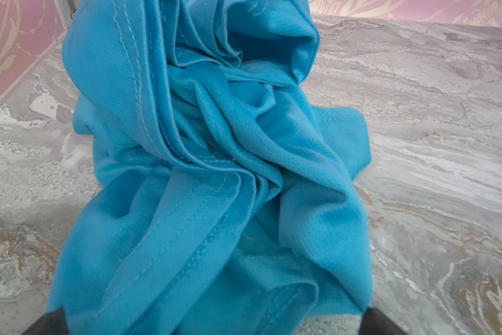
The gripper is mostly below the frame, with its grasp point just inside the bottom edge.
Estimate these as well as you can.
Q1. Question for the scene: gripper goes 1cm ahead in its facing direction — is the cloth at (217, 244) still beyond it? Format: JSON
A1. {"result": true}

